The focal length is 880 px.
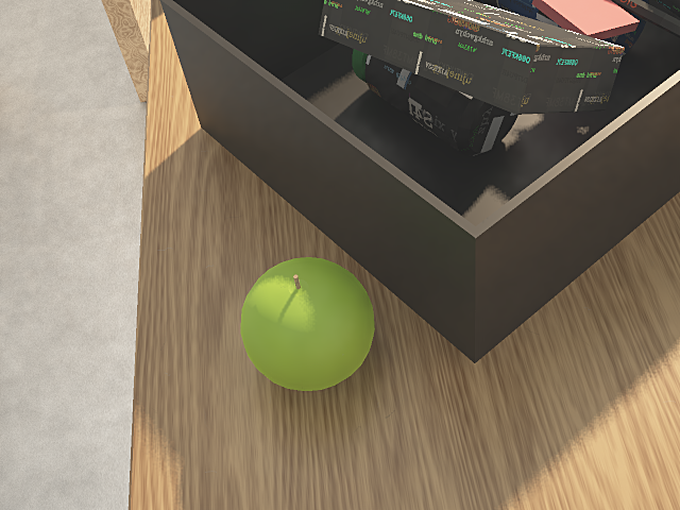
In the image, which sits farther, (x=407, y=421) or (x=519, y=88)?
(x=407, y=421)

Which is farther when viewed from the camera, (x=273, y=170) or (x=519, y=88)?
(x=273, y=170)

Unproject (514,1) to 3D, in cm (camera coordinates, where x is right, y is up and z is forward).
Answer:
(13.6, 19.7, 68.8)

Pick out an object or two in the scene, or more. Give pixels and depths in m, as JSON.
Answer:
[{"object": "box", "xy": [480, 51], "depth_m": 0.479}]

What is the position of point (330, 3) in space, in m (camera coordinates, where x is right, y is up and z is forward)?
(-0.006, 0.160, 0.563)

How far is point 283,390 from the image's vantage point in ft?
1.772

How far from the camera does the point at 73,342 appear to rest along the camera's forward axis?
5.423 feet

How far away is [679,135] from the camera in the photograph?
543mm

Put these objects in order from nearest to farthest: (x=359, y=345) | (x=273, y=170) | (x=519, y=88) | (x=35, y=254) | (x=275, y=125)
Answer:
(x=519, y=88), (x=359, y=345), (x=275, y=125), (x=273, y=170), (x=35, y=254)

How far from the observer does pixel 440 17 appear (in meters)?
0.497

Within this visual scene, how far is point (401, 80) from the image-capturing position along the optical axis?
628 millimetres

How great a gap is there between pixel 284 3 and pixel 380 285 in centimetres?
24.0

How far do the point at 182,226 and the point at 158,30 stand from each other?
238 millimetres

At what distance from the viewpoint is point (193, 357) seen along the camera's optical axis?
0.563 m

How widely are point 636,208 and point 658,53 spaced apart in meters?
0.182

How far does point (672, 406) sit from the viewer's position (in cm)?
50.4

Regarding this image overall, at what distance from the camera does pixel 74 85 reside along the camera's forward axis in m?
2.129

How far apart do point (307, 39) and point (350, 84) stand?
51 millimetres
